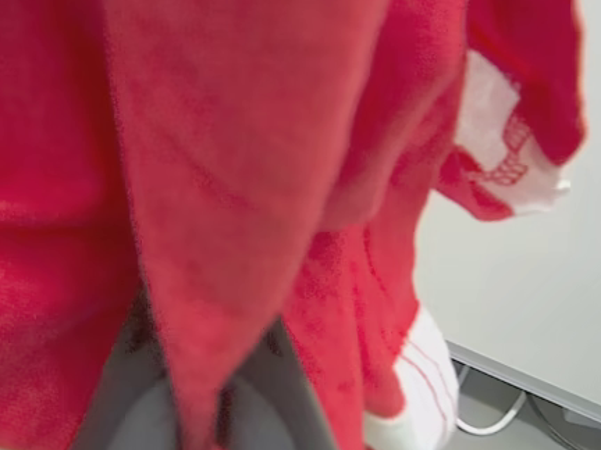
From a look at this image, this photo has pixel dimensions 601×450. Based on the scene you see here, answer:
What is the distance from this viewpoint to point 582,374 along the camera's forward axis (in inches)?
27.31

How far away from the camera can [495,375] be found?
2.425 ft

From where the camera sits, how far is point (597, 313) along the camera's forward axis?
0.66 meters

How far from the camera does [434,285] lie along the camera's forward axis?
72.3 centimetres

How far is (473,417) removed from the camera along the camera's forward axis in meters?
0.77

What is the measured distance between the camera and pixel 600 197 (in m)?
0.61

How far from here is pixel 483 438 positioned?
0.75 meters

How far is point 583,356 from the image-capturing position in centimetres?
68.4
